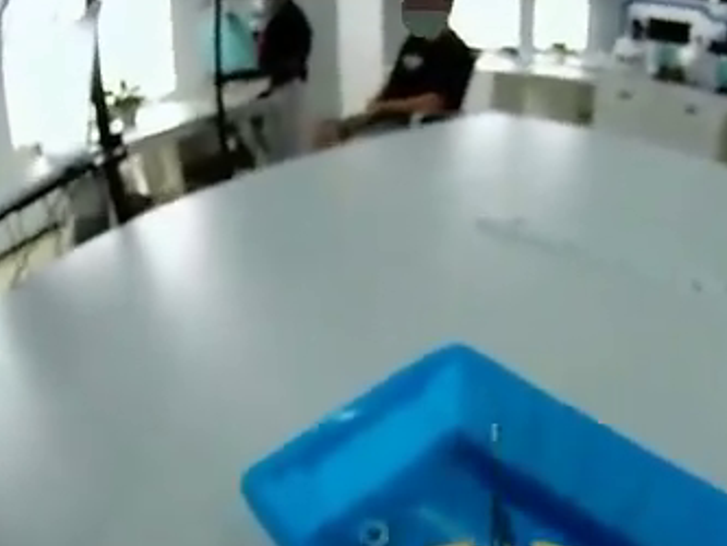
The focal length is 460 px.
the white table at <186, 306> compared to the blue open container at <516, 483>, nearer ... blue open container
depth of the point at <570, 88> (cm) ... 301.5
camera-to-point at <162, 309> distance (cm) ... 41.1
